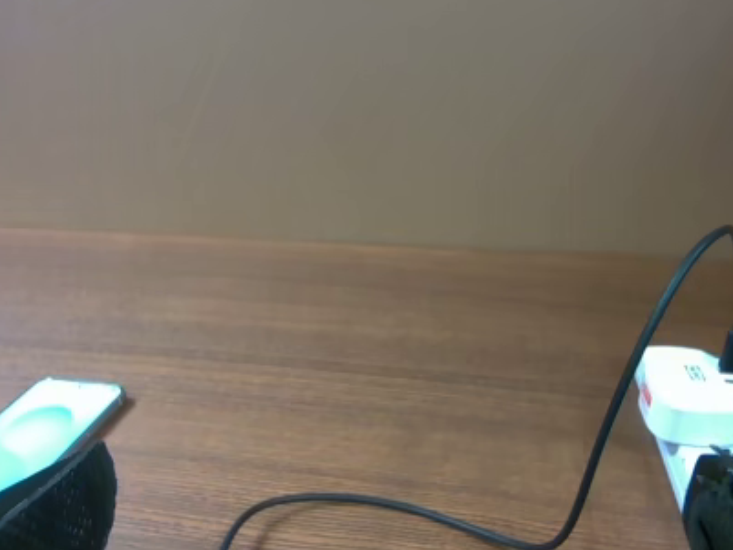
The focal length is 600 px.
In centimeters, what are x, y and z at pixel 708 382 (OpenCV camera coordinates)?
(19.2, 6.1, 32.1)

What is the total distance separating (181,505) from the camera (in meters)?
0.34

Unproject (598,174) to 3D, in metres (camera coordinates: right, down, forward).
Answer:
(0.236, -0.102, 0.585)

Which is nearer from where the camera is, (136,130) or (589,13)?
(589,13)

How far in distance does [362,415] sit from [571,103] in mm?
365

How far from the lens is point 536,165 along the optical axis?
0.59 m

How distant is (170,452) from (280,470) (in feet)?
0.24

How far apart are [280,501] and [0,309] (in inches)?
14.11

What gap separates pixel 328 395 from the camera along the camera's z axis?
41.8 cm

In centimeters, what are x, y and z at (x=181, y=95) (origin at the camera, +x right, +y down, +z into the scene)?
(-19.0, -18.5, 62.0)

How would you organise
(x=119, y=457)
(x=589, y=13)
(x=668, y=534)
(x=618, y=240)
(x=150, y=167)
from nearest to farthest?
(x=668, y=534) → (x=119, y=457) → (x=589, y=13) → (x=618, y=240) → (x=150, y=167)

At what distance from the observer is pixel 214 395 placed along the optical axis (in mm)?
423

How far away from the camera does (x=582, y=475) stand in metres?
0.34

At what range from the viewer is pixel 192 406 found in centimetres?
41.3

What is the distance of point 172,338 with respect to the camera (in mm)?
492

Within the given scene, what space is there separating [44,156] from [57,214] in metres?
0.07

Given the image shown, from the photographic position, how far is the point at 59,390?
41.8 centimetres

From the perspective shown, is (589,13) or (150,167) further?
(150,167)

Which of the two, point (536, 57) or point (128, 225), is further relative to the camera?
point (128, 225)

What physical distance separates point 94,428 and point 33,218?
424 millimetres

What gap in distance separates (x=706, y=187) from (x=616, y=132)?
0.11m

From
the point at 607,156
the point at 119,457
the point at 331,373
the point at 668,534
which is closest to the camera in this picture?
the point at 668,534

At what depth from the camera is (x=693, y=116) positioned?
0.55 m
